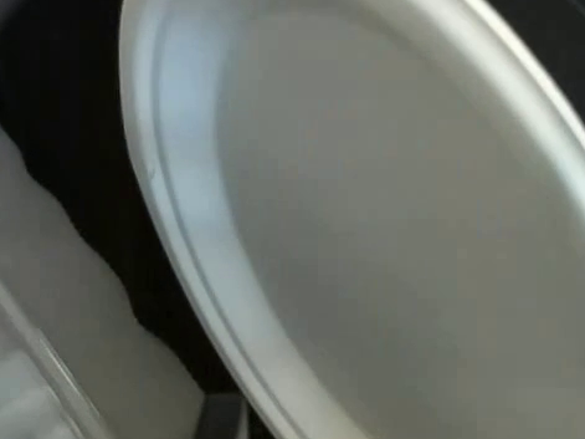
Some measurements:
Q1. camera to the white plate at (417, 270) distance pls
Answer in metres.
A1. 0.231 m.

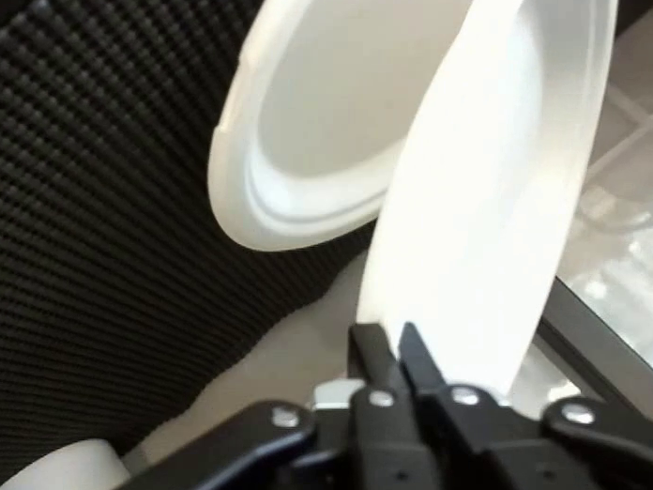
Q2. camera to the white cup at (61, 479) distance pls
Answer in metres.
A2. 0.349 m.

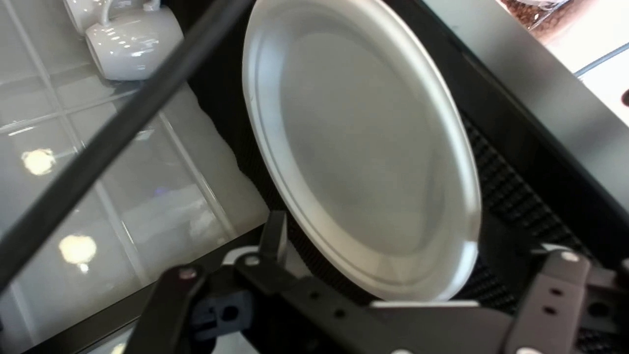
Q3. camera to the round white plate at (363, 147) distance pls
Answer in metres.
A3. 0.225 m.

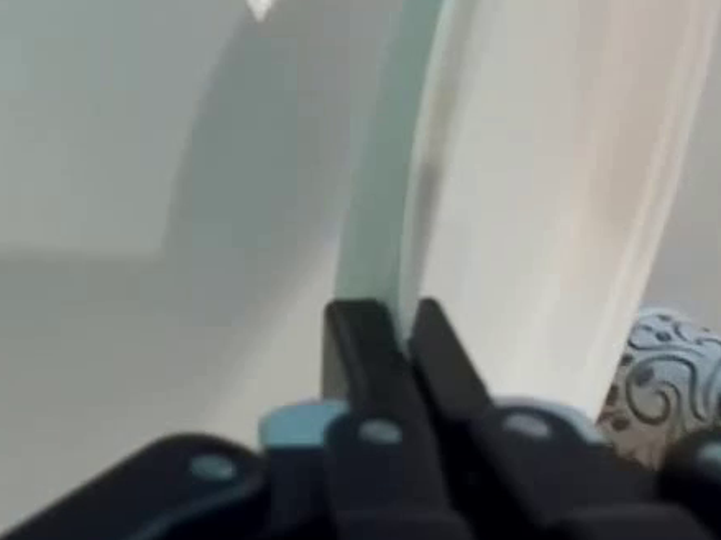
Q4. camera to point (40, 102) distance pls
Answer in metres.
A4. 0.328 m.

